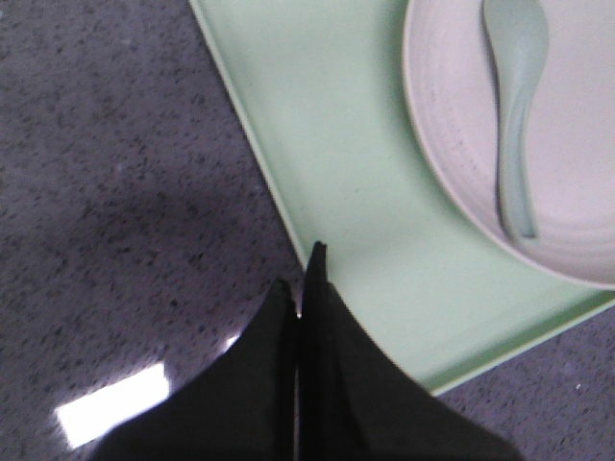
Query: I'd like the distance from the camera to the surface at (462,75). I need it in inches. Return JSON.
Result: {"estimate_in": 10.0}
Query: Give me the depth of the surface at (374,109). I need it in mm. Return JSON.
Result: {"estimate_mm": 247}
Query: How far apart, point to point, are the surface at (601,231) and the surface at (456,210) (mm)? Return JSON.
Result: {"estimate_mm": 87}
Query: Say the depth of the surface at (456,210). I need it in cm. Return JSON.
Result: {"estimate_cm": 25.2}
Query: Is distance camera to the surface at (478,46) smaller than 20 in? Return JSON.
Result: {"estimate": true}
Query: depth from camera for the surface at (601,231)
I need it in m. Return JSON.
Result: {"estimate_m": 0.267}
